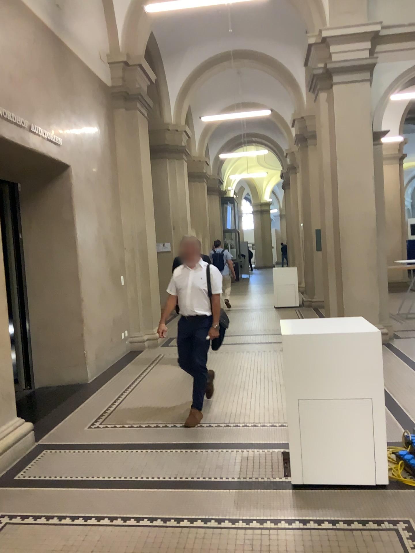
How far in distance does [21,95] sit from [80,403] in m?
3.17

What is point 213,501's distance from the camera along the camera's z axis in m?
2.85

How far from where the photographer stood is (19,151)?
453 cm

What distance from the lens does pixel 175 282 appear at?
443 cm

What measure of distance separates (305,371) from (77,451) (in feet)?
6.60

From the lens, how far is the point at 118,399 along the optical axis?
4926mm

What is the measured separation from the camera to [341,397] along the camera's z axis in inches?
114

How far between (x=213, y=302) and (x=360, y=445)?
74.1 inches

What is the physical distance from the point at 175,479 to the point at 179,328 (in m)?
1.56

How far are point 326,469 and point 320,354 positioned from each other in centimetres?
73

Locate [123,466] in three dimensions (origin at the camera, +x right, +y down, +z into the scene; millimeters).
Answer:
(-614, 1445, 3396)

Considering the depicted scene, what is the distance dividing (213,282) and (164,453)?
155 centimetres

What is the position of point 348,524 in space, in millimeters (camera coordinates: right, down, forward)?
(781, 1406, 2547)

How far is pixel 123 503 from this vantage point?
288cm

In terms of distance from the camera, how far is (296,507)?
273 centimetres

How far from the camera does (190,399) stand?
184 inches

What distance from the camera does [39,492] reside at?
10.1 feet

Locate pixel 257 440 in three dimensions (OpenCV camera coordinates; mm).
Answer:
(407, 1371, 3713)
